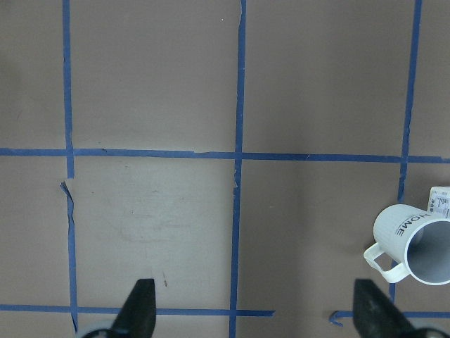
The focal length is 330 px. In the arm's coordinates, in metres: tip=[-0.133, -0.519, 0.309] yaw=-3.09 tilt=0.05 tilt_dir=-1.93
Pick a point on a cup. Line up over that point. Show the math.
Cup: at (410, 234)
Spot straight below the gripper: (232, 195)
Error right in the picture: about 0.213 m
Error up in the picture: about -0.040 m
Picture right, in the arm's axes = (cos(yaw), sin(yaw)) = (cos(-3.09), sin(-3.09)) = (-0.999, -0.052)
Picture up, in the arm's axes = (-sin(yaw), cos(yaw)) = (0.052, -0.999)
Move = error right * picture right + error up * picture up = 0.213 * (-0.999, -0.052) + (-0.040) * (0.052, -0.999) = (-0.215, 0.029) m
Target = tip + move = (-0.133, -0.519) + (-0.215, 0.029) = (-0.348, -0.490) m
Distance to move = sqrt((-0.215)^2 + 0.029^2) = 0.217 m
Lined up already (within 0.02 m)? 0.217 >= 0.02, so no
